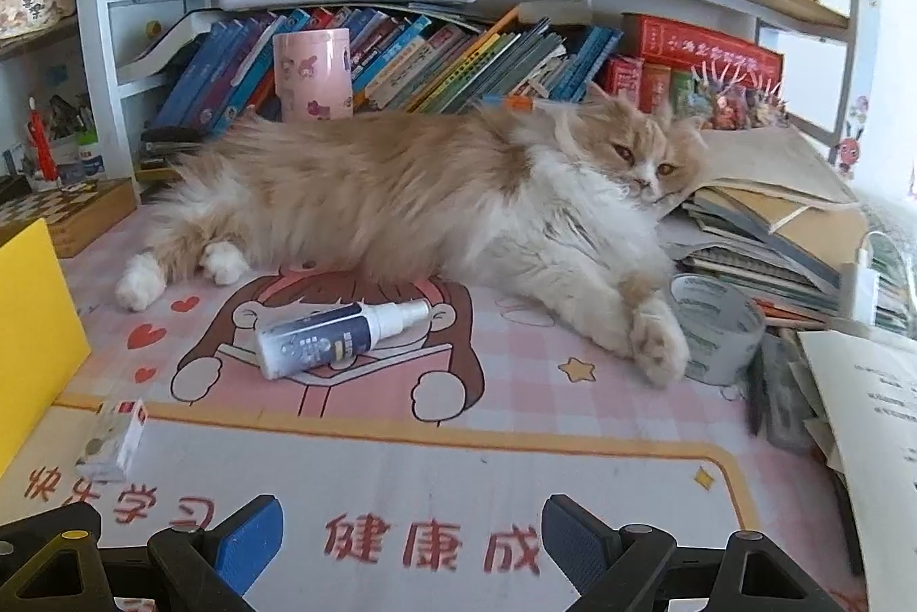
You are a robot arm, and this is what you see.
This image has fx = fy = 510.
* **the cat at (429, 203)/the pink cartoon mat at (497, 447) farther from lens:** The cat.
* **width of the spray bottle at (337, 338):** 31 mm.
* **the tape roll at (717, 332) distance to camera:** 285 mm.
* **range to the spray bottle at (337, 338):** 307 mm.
